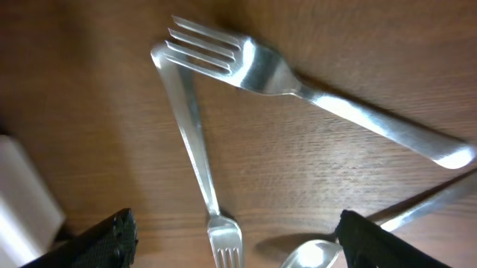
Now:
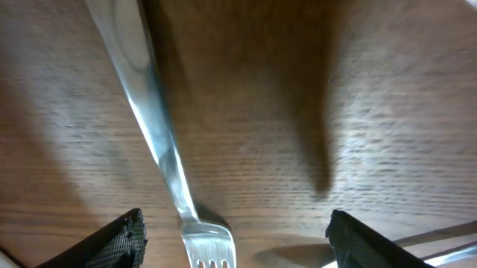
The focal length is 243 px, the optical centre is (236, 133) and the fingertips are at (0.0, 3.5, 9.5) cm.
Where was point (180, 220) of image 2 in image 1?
[208, 216]
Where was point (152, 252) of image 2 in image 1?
[186, 248]
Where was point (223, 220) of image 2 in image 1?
[234, 218]
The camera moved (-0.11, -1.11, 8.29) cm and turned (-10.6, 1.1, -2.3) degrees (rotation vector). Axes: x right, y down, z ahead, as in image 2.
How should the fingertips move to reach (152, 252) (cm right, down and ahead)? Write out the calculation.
Same point in image 1: (186, 248)
Lens distortion: small
Without the rotation = (186, 248) rotated by (10.6, -1.1, 2.3) degrees = (181, 195)
Parallax in y = 195 - 252 = -57 px
Pixels from centre = 195 - 133 = 62 px
Depth = (focal length × move down - pixels from centre × move ahead) / parallax = (243 × (-1.11) - 62 × 8.29) / (-57) = (-269.73 - 513.98) / (-57) = -783.71 / (-57) = 13.7 cm
Right of the camera = (x - centre x) × depth / focal length = (152 - 236) × 13.7 / 243 = -4.7 cm
Down from the camera = (y - centre y) × depth / focal length = (252 - 133) × 13.7 / 243 = 6.7 cm
Offset = (right, down, depth) - fingertips = (-4.7, 6.7, 13.7) - (0.0, 3.5, 9.5) = (-4.7, 3.2, 4.2) cm
Is that point where the fingertips would close? no
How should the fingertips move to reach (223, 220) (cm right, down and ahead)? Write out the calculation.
Same point in image 1: (234, 218)
Lens distortion: small
Without the rotation = (234, 218) rotated by (10.6, -1.1, 2.3) degrees = (227, 170)
Parallax in y = 170 - 220 = -50 px
Pixels from centre = 170 - 133 = 37 px
Depth = (focal length × move down - pixels from centre × move ahead) / parallax = (243 × (-1.11) - 37 × 8.29) / (-50) = (-269.73 - 306.73) / (-50) = -576.46 / (-50) = 11.5 cm
Right of the camera = (x - centre x) × depth / focal length = (223 - 236) × 11.5 / 243 = -0.6 cm
Down from the camera = (y - centre y) × depth / focal length = (220 - 133) × 11.5 / 243 = 4.1 cm
Offset = (right, down, depth) - fingertips = (-0.6, 4.1, 11.5) - (0.0, 3.5, 9.5) = (-0.6, 0.6, 2.0) cm
Is that point where the fingertips would close? no
